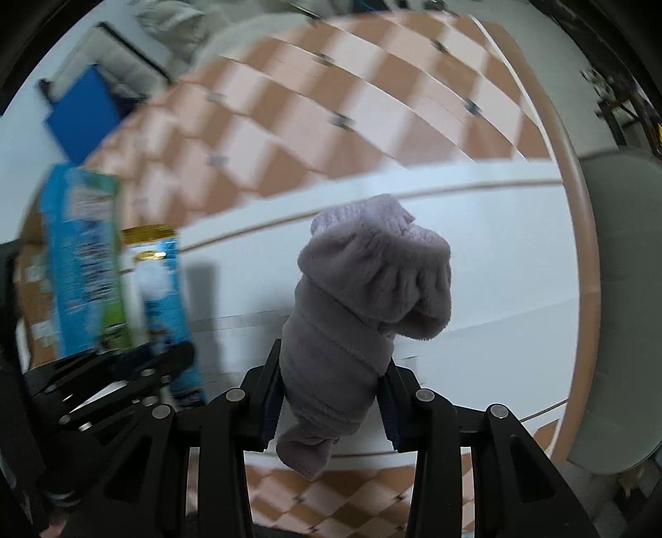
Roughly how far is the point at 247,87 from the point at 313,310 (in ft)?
0.837

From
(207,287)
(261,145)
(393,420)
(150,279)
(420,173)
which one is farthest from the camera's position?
(207,287)

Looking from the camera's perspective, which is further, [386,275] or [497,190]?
[497,190]

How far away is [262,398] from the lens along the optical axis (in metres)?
0.076

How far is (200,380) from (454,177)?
0.920 ft

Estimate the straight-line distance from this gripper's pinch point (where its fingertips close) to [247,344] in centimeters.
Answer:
12.3

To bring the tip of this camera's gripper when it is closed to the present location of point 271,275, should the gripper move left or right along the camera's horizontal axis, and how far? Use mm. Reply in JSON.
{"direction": "left", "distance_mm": 50}

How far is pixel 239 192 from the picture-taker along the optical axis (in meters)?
0.213

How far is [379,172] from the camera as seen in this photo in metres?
0.190

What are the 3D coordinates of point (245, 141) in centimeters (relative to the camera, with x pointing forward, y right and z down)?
(20.7, -7.8, -13.2)

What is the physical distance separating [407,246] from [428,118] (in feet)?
0.576

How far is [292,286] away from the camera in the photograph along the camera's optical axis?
211 millimetres

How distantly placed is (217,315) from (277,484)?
0.224 meters

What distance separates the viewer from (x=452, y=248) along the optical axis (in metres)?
0.184

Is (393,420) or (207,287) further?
(207,287)

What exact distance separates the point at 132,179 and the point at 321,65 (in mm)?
267

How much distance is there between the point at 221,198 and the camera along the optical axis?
8.52 inches

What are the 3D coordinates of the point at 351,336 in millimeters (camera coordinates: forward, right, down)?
(85, 8, 19)

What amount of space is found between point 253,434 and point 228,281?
0.591 ft

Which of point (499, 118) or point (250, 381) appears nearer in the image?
point (250, 381)

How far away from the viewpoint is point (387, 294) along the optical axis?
78 millimetres

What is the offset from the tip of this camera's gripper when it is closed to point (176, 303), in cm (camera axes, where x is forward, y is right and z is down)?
(4.2, -11.9, -1.8)

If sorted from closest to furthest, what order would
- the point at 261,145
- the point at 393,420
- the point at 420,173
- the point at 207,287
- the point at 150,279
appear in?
the point at 393,420 < the point at 150,279 < the point at 420,173 < the point at 261,145 < the point at 207,287

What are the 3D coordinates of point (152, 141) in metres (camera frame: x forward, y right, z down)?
(0.228, -0.220, -0.174)

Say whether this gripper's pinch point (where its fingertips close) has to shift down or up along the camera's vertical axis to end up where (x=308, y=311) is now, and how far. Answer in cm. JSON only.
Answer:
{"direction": "up", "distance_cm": 2.6}

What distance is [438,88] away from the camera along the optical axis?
170 millimetres

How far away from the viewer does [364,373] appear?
88 mm
